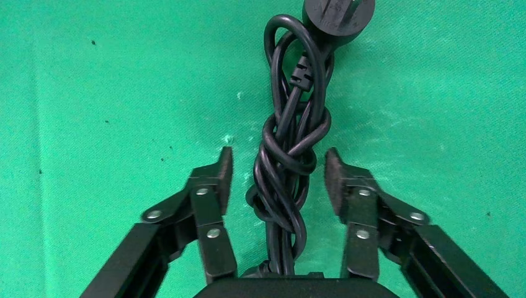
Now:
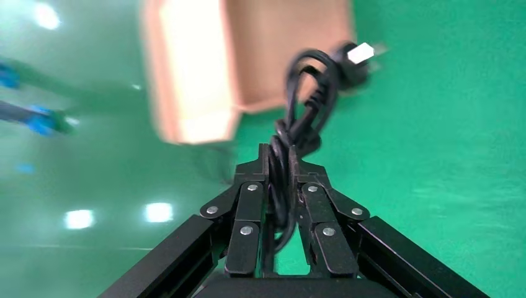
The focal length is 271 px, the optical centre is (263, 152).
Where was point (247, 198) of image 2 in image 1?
on the gripper
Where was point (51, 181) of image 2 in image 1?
out of view
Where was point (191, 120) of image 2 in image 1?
out of view
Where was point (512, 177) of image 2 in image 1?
[373, 127]
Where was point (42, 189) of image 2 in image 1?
out of view
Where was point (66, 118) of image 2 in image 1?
out of view
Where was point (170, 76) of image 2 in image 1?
out of view
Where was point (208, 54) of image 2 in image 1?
out of view
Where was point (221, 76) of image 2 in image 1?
out of view
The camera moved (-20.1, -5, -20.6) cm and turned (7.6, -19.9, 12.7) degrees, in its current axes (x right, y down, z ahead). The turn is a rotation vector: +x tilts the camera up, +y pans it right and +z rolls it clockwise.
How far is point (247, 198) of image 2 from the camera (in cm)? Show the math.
In image 1: it moves with the camera, so can't triangulate
Depth by eye ≈ 11.2 cm
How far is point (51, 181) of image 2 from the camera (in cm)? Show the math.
In image 1: out of view, so can't triangulate
Depth by eye ≈ 74.2 cm
